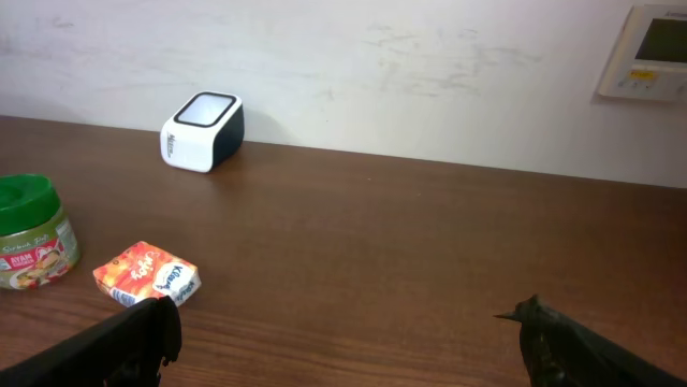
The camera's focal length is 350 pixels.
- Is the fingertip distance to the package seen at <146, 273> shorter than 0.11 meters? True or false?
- false
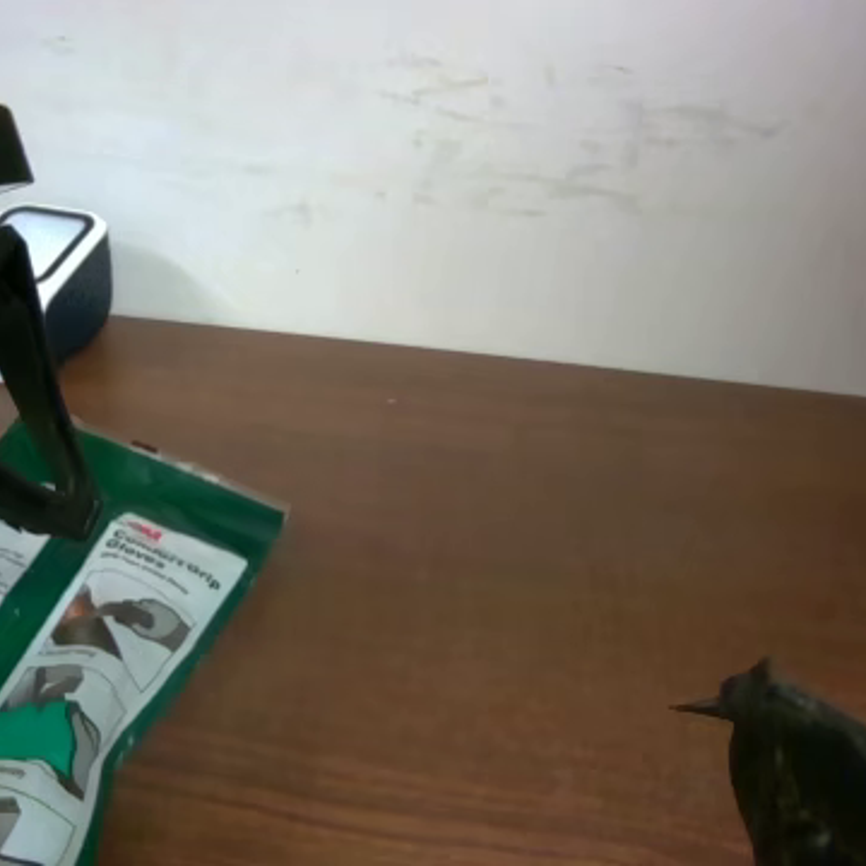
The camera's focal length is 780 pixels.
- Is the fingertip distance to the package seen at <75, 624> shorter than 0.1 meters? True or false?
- false
